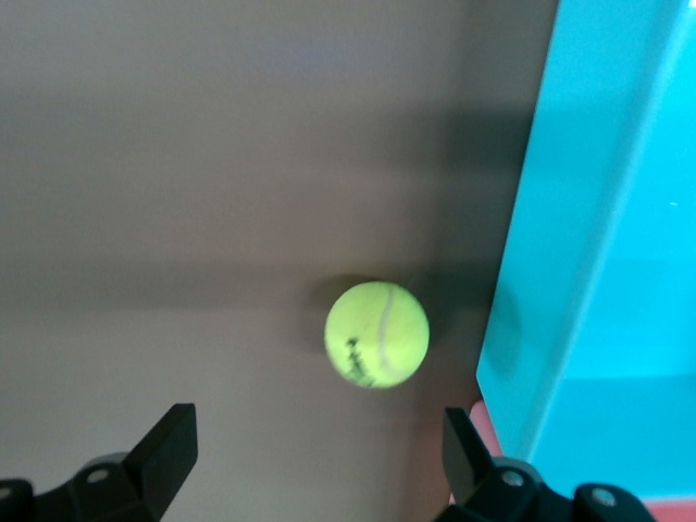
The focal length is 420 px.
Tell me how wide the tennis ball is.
That'd be about 67 millimetres.
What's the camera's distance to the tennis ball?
Depth: 250 millimetres.
